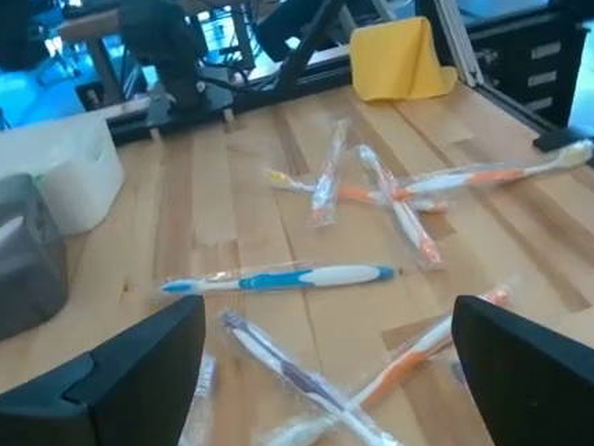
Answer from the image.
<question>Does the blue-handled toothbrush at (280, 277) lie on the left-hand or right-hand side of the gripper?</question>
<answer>Confirmed: left.</answer>
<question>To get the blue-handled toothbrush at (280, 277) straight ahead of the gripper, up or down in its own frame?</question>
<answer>Move down.</answer>
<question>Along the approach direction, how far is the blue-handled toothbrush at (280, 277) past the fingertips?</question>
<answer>223mm.</answer>
